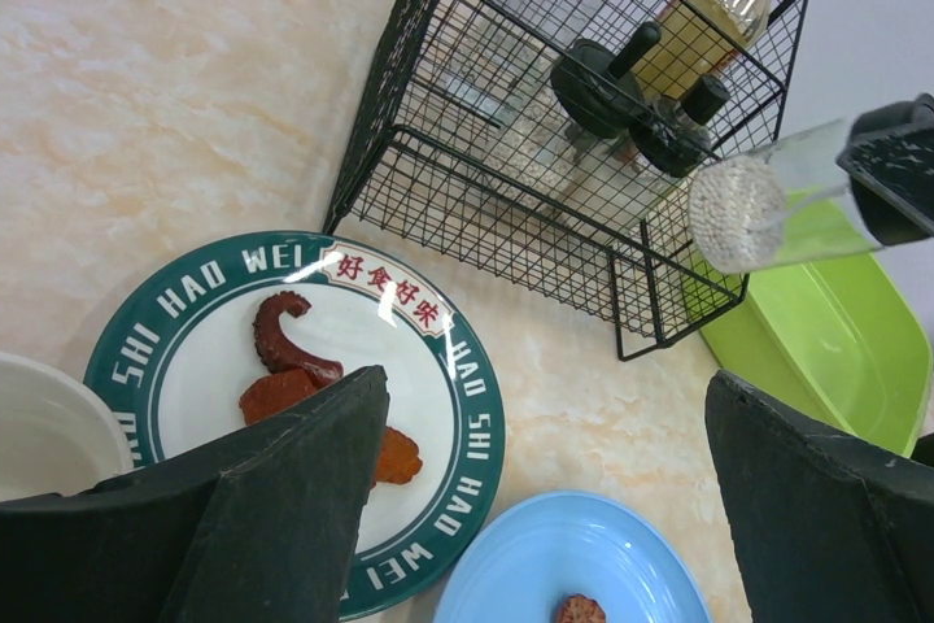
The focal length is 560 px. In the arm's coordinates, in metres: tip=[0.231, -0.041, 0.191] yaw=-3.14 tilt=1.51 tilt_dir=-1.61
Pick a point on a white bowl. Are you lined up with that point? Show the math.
White bowl: at (56, 448)
Spot straight below the gripper: (326, 534)
Error right in the image ≈ -0.109 m
Error up in the image ≈ 0.003 m
Image right, in the arm's axes = (cos(yaw), sin(yaw)) = (cos(-3.14), sin(-3.14)) = (-1.000, -0.002)
Image up, in the arm's axes = (-sin(yaw), cos(yaw)) = (0.002, -1.000)
Move = error right × image right + error up × image up = -0.109 × (-1.000, -0.002) + 0.003 × (0.002, -1.000) = (0.109, -0.003) m
Goal = tip + move = (0.231, -0.041) + (0.109, -0.003) = (0.340, -0.044) m
Distance to move = √(0.109² + (-0.003)²) = 0.109 m
Lined up (within 0.02 m)? 0.109 ≥ 0.02, so no
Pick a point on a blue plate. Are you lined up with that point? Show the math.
Blue plate: at (567, 544)
Spot straight below the gripper: (326, 534)
Error right in the image ≈ 0.138 m
Error up in the image ≈ 0.013 m
Image right, in the arm's axes = (cos(yaw), sin(yaw)) = (cos(-3.14), sin(-3.14)) = (-1.000, -0.002)
Image up, in the arm's axes = (-sin(yaw), cos(yaw)) = (0.002, -1.000)
Move = error right × image right + error up × image up = 0.138 × (-1.000, -0.002) + 0.013 × (0.002, -1.000) = (-0.138, -0.013) m
Goal = tip + move = (0.231, -0.041) + (-0.138, -0.013) = (0.093, -0.054) m
Distance to move = √((-0.138)² + (-0.013)²) = 0.139 m
Lined up (within 0.02 m)? 0.139 ≥ 0.02, so no
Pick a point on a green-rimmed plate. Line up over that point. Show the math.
Green-rimmed plate: at (174, 364)
Spot straight below the gripper: (326, 534)
Error right in the image ≈ -0.088 m
Error up in the image ≈ 0.059 m
Image right, in the arm's axes = (cos(yaw), sin(yaw)) = (cos(-3.14), sin(-3.14)) = (-1.000, -0.002)
Image up, in the arm's axes = (-sin(yaw), cos(yaw)) = (0.002, -1.000)
Move = error right × image right + error up × image up = -0.088 × (-1.000, -0.002) + 0.059 × (0.002, -1.000) = (0.088, -0.059) m
Goal = tip + move = (0.231, -0.041) + (0.088, -0.059) = (0.319, -0.100) m
Distance to move = √(0.088² + (-0.059)²) = 0.106 m
Lined up to begin with (within 0.02 m)? 0.106 ≥ 0.02, so no
